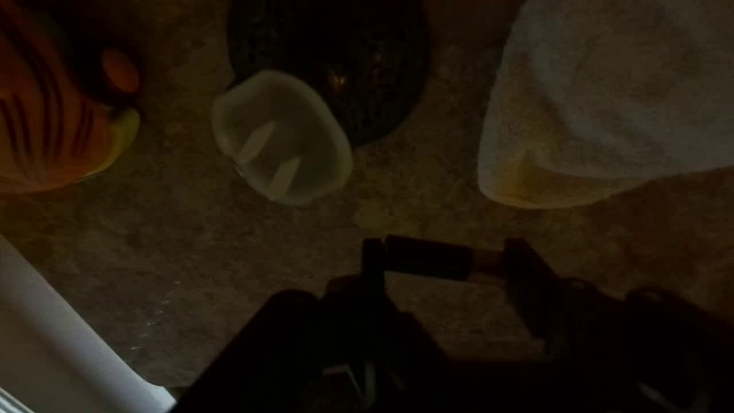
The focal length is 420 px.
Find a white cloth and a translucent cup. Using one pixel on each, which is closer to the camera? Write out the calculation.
White cloth: pixel (608, 102), depth ≈ 17.9 cm
Translucent cup: pixel (281, 137), depth ≈ 12.1 cm
Compare the depths: 12.1 < 17.9
Closer to the camera: translucent cup
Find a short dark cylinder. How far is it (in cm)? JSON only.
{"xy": [427, 258], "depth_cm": 16.3}
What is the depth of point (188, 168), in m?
0.24
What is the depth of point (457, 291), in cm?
28.0
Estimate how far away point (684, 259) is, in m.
0.25
